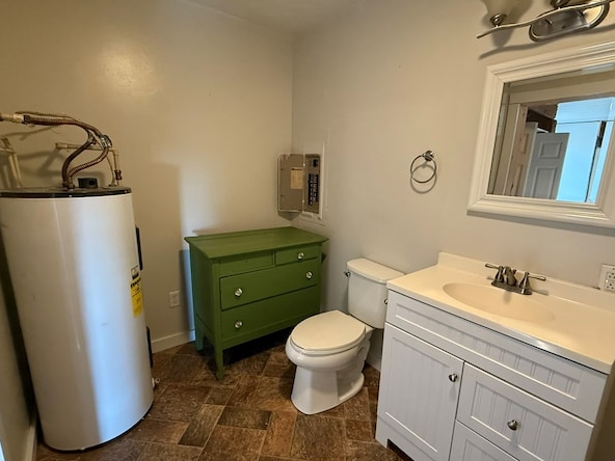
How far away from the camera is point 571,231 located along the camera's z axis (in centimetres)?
122

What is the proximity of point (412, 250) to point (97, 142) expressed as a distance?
183 centimetres

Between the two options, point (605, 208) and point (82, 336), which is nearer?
point (605, 208)

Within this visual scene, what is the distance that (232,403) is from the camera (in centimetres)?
179

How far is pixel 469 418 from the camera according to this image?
1.16 m

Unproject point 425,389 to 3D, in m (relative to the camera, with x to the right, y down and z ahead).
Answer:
(0.51, 0.69, 1.31)

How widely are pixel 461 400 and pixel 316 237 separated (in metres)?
1.39

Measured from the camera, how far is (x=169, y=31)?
1.97 meters

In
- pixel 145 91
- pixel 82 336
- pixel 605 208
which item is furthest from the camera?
pixel 145 91

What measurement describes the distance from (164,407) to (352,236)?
156 centimetres

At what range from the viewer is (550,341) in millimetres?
924

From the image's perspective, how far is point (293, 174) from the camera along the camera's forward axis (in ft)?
8.40

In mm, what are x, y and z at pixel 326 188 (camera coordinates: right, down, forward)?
(150, -321, 2366)

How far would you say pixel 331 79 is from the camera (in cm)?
220

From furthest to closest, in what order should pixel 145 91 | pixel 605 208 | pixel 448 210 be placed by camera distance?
pixel 145 91 > pixel 448 210 > pixel 605 208

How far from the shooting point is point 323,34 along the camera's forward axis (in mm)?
2235

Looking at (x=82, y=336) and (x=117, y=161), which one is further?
(x=117, y=161)

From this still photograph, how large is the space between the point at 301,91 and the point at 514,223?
1.83 metres

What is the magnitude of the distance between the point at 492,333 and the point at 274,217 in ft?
6.34

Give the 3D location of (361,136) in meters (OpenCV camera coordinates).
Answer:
(0.36, -0.62, 2.04)

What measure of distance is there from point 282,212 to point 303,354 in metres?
1.39

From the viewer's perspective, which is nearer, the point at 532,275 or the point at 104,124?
the point at 532,275

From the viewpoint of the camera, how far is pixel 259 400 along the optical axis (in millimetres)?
1818
